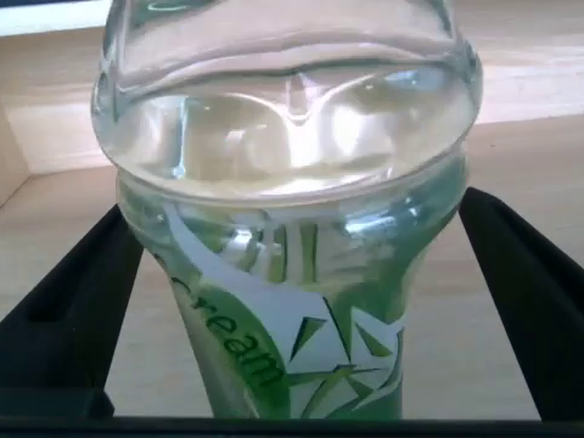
Is the spot at (45,341) more in the foreground than the spot at (72,66)?
(1) Yes
(2) No
1
Who's closer to the camera, the spot at (61,21) or the spot at (62,141)?
(1) the spot at (62,141)
(2) the spot at (61,21)
2
What's the distance between the spot at (419,405) and the spot at (62,141)?
(1) 0.938 meters
(2) 0.094 meters
(3) 0.435 meters
(4) 0.202 meters
3
Can you measure the spot at (45,341) to the spot at (411,344)?
(1) 0.195 meters
(2) 0.342 meters
1
What's the length of the vector from the spot at (40,123) to the spot at (61,21)?
(1) 0.342 meters
(2) 0.728 meters
(3) 0.075 meters
(4) 0.160 meters
4
Which has the lower depth value, the spot at (40,123) or the spot at (411,344)?
(1) the spot at (40,123)
(2) the spot at (411,344)
2
Report the depth value at the spot at (419,405).
(1) 0.098 meters
(2) 0.190 meters
2
